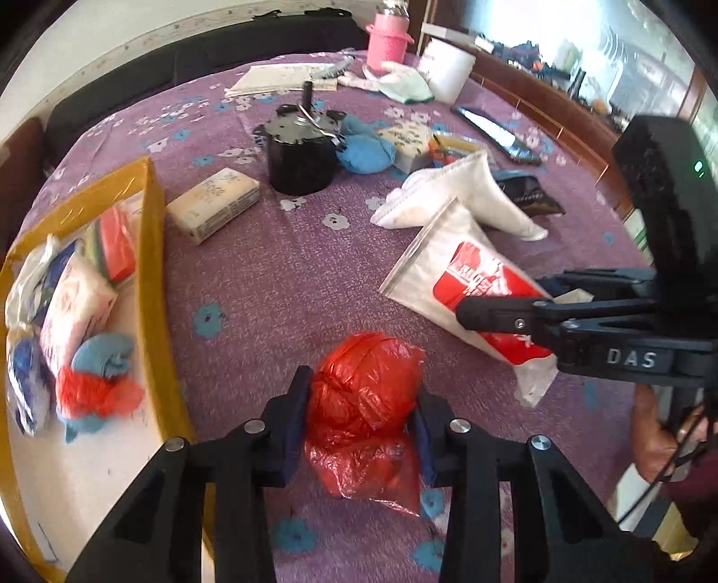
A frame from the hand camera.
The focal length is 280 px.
**How far does the camera sit from pixel (180, 445)? Answer in millimeters.**
62

**Please determine how far apart pixel (163, 236) and pixel (197, 120) are. Answer in millimeters.**
238

**What's the camera's distance to pixel (501, 298)? Answer in millimeters.**
125

**Let me check the distance from pixel (501, 298) to pixel (216, 311). Answer in millimeters.**
160

**dist pixel (180, 445) to pixel (407, 467)? Answer in millimeters.**
76

